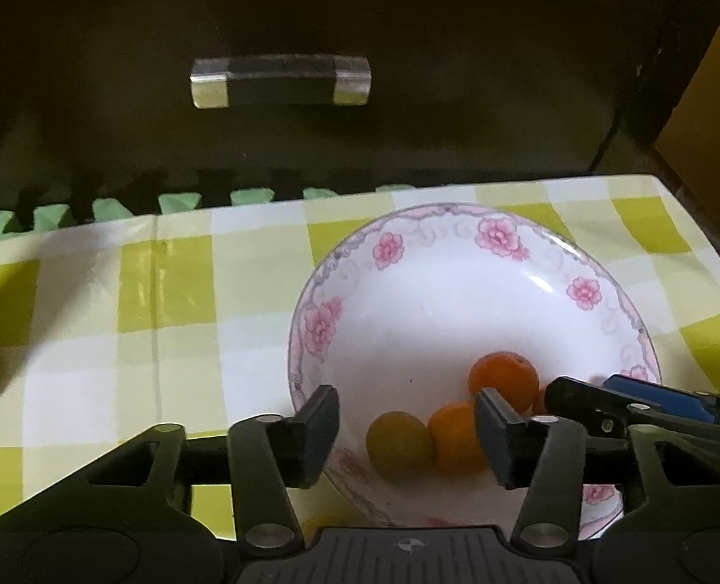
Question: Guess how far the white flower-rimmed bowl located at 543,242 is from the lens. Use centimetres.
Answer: The distance between the lens and the white flower-rimmed bowl located at 543,242 is 24.9 cm.

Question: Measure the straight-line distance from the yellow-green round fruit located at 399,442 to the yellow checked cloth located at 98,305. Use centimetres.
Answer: The segment joining the yellow-green round fruit located at 399,442 and the yellow checked cloth located at 98,305 has a length of 17.4 cm.

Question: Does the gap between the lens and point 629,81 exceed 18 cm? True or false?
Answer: True.

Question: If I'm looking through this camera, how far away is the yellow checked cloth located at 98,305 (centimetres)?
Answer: From where the picture was taken, the yellow checked cloth located at 98,305 is about 22.7 cm away.

